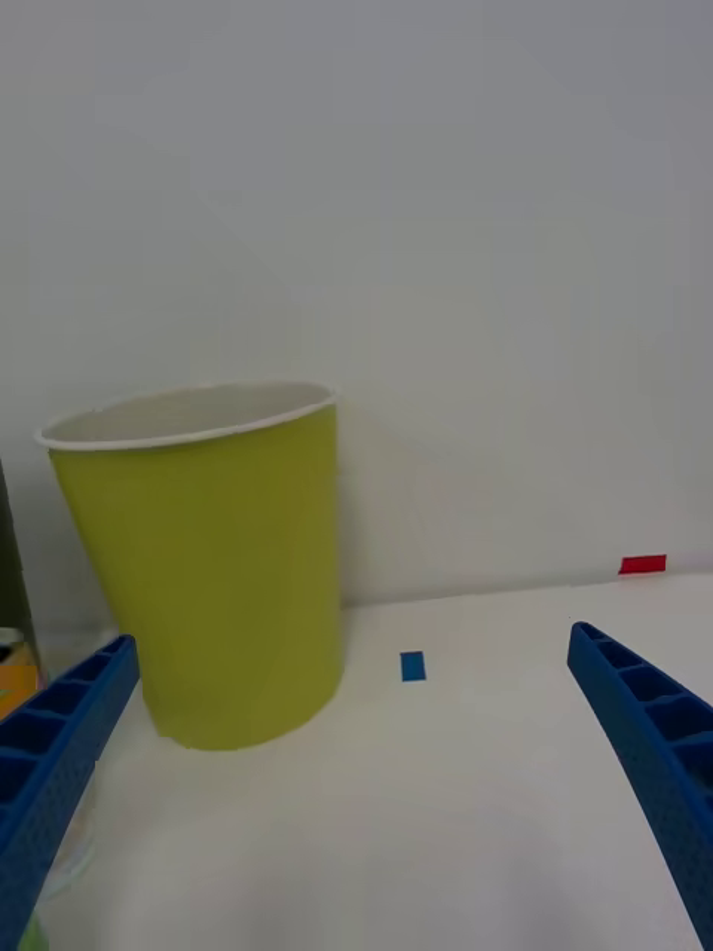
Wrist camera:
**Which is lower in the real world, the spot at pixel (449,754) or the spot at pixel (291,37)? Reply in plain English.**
The one that's lower is the spot at pixel (449,754).

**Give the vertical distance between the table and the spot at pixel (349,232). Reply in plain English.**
Relative to the table, the height of the spot at pixel (349,232) is 0.340 m.

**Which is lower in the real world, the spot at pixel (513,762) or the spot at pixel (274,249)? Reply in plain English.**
The one that's lower is the spot at pixel (513,762).

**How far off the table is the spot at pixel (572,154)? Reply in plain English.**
Relative to the table, the height of the spot at pixel (572,154) is 0.380 m.

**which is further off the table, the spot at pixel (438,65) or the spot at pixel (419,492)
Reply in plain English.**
Of the spot at pixel (438,65) and the spot at pixel (419,492), the spot at pixel (438,65) is higher.

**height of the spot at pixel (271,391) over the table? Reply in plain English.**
The spot at pixel (271,391) is 0.220 m above the table.

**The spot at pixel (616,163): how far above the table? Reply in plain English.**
Measured up from the table, the spot at pixel (616,163) is at 0.372 m.

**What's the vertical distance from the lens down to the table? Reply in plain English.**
The camera is 0.296 m above the table.

